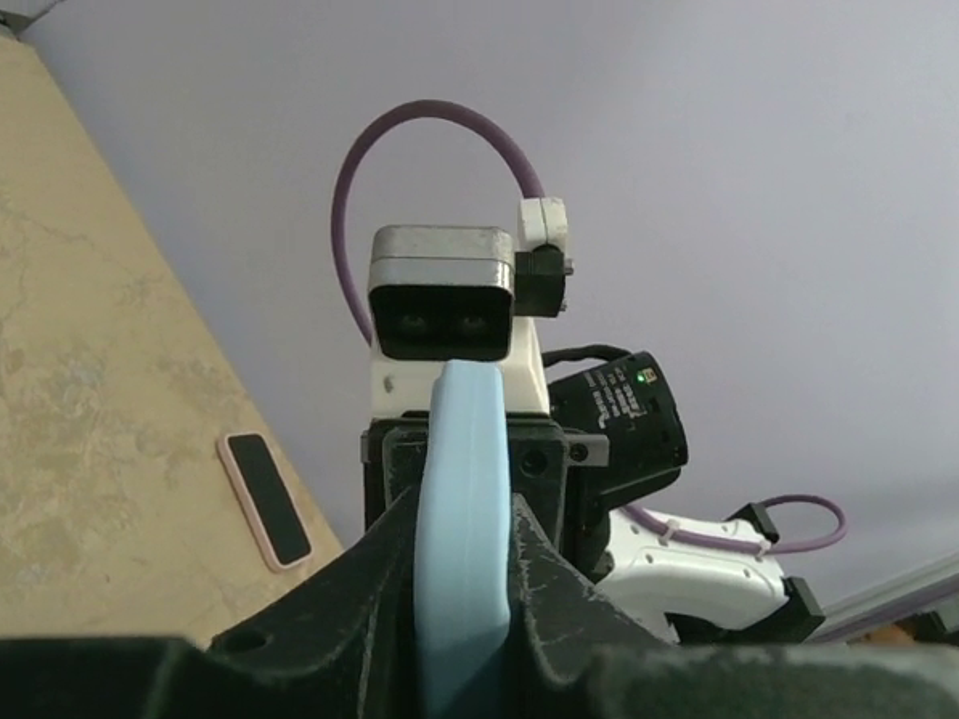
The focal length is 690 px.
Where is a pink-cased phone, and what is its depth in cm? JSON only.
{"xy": [264, 499], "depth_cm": 71.9}
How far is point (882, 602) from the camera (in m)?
0.78
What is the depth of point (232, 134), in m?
0.77
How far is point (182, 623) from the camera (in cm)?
55.2
